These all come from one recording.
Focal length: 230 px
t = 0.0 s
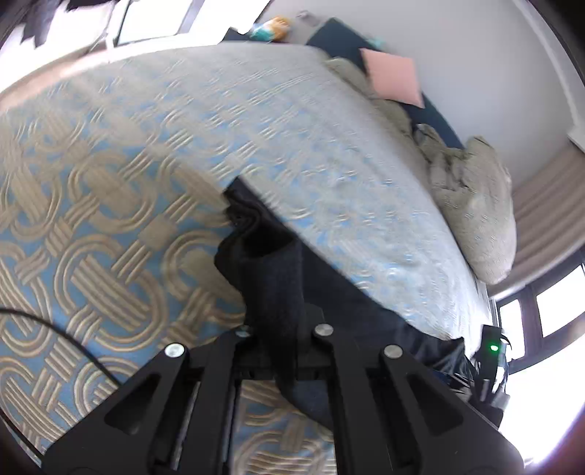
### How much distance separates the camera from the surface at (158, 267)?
In camera coordinates, the surface at (158, 267) has a depth of 13.2 cm.

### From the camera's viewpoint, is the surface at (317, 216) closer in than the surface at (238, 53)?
yep

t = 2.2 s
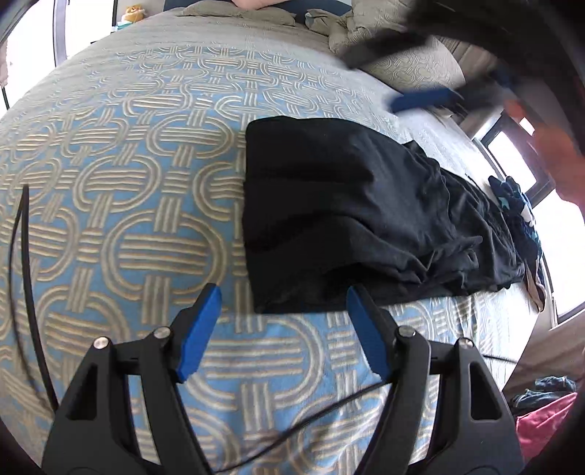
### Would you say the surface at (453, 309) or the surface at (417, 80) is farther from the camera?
Out of the surface at (453, 309) and the surface at (417, 80), the one further from the camera is the surface at (417, 80).

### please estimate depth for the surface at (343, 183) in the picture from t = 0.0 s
The distance from the camera to the surface at (343, 183) in the picture from t = 0.0 s comes out to 31.8 cm.

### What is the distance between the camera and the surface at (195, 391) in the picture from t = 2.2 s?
The surface at (195, 391) in the picture from t = 2.2 s appears at a camera distance of 9.2 cm.

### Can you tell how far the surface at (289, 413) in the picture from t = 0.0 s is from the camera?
In camera coordinates, the surface at (289, 413) in the picture from t = 0.0 s has a depth of 12.7 cm.

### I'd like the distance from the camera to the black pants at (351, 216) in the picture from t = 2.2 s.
The z-distance from the camera to the black pants at (351, 216) in the picture from t = 2.2 s is 12.7 cm.

